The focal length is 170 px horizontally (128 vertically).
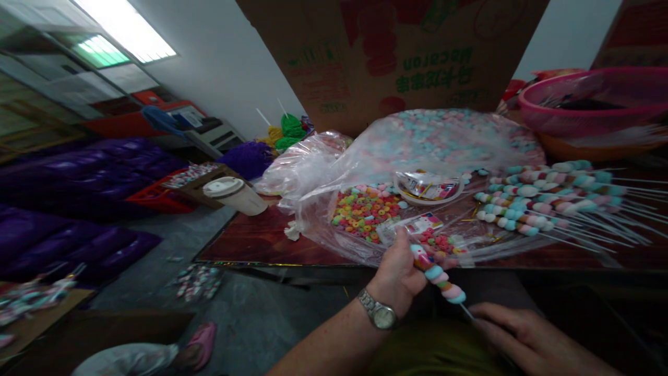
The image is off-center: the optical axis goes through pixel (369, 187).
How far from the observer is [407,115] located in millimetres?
557

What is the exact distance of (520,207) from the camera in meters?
0.34

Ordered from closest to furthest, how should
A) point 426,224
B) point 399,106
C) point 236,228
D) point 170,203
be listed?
point 426,224 → point 236,228 → point 399,106 → point 170,203

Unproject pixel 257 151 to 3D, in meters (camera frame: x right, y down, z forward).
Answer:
(-1.266, -0.546, 1.896)

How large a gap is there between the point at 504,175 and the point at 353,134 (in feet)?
1.91

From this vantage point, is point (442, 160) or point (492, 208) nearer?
point (492, 208)

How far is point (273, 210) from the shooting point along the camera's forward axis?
523mm

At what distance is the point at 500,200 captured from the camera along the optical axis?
37.9 centimetres

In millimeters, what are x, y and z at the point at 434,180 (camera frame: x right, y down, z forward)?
(169, -27, 431)

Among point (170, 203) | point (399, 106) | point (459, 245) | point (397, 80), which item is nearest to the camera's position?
point (459, 245)

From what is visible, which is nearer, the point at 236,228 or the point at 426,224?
the point at 426,224

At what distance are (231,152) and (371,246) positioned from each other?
7.512ft

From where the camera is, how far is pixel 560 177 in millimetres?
329

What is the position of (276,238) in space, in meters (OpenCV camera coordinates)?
(-0.235, 0.169, 0.426)

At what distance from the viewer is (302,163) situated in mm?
453

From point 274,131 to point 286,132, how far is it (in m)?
0.16

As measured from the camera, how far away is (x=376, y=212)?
1.382ft

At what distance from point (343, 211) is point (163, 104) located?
278.2cm

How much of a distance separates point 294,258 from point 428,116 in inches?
25.99

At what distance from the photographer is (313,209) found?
0.41 metres

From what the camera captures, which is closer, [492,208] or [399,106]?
[492,208]

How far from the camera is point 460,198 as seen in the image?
1.441 feet

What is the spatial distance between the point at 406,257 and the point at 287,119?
211.8 centimetres
